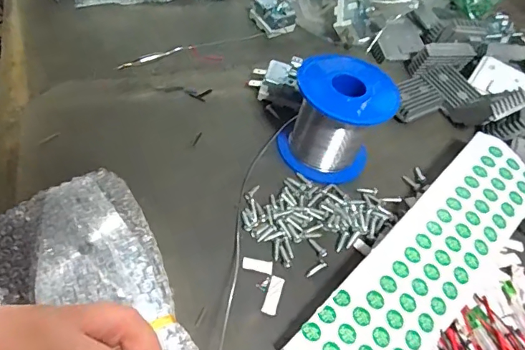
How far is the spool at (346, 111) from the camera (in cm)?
30.0
